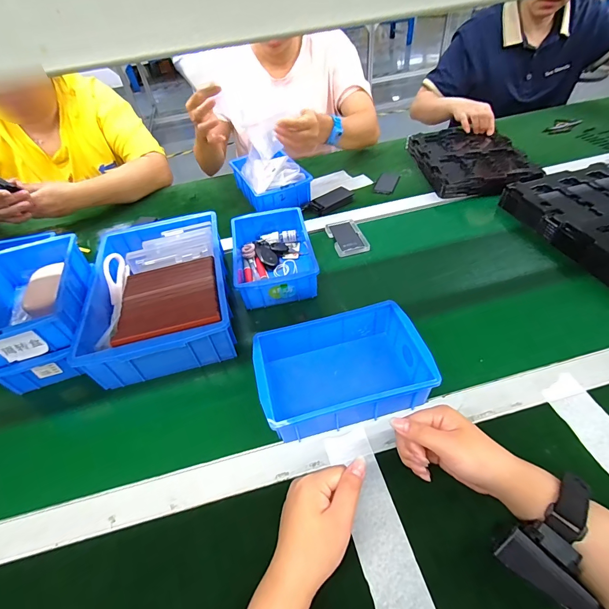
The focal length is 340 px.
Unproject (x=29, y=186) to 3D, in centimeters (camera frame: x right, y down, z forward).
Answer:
(-59.2, -25.4, 72.5)

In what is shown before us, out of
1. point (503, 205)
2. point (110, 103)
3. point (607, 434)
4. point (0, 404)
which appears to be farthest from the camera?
point (110, 103)

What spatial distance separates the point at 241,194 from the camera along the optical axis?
2.683 ft

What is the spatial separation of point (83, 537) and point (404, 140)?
105.1cm

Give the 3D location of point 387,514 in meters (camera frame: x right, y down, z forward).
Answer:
(0.085, 0.216, 0.348)

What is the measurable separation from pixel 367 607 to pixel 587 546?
0.640ft

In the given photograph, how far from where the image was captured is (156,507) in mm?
366

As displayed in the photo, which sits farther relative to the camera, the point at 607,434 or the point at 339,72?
the point at 339,72

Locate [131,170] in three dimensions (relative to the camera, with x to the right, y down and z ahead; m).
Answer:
(-0.420, -0.326, 0.819)

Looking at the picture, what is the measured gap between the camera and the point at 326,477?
0.314m

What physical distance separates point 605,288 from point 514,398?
29.4cm

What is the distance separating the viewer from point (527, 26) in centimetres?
100.7

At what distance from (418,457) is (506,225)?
0.557 metres

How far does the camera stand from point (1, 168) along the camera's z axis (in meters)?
0.856

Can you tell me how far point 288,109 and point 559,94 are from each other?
90.3cm

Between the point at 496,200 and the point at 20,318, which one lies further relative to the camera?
the point at 496,200

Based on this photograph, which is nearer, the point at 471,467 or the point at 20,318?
the point at 471,467

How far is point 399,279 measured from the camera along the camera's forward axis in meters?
0.585

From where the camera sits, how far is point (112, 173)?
0.793 meters

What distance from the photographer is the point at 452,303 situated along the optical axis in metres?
0.569

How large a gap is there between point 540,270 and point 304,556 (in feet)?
1.855

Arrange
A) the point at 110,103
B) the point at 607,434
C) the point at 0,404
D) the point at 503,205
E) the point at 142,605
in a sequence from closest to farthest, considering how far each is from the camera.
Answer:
1. the point at 142,605
2. the point at 607,434
3. the point at 0,404
4. the point at 503,205
5. the point at 110,103

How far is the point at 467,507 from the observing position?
1.130 ft
